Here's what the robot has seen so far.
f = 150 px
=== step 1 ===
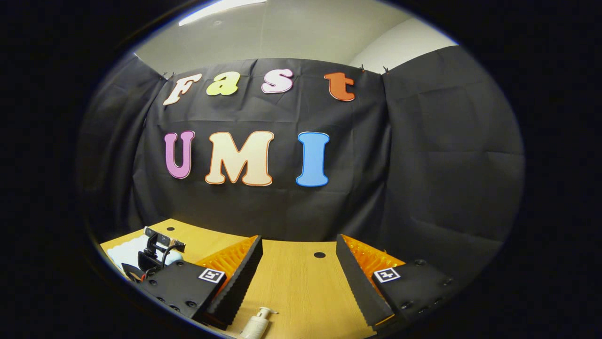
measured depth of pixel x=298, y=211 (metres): 0.81
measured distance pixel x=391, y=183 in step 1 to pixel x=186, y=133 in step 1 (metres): 1.31
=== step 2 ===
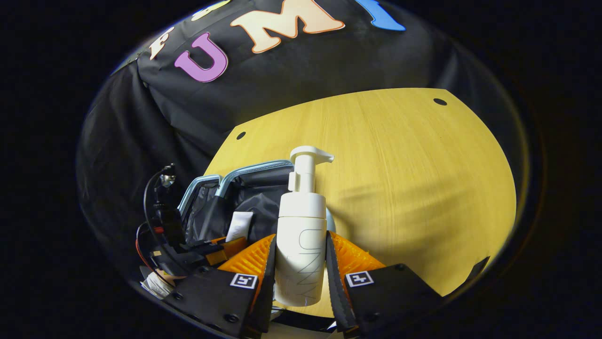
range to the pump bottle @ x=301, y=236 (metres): 0.11
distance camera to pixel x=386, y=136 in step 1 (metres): 0.86
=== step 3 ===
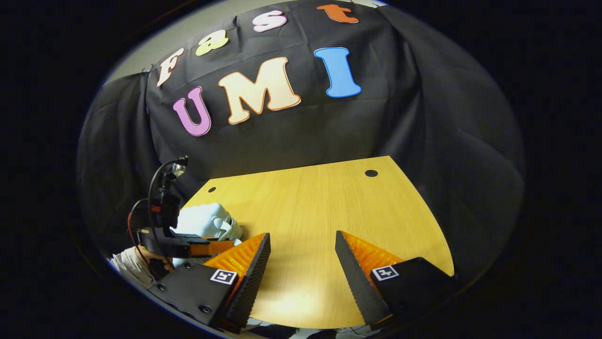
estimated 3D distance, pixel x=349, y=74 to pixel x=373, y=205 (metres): 0.67
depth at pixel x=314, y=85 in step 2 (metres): 0.54
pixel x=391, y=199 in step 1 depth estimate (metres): 0.82
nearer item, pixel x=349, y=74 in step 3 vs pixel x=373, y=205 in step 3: pixel x=373, y=205 in step 3
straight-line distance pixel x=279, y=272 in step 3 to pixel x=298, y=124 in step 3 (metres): 0.69
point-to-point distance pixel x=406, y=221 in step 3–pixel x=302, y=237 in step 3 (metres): 0.32
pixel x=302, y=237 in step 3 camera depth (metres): 0.42
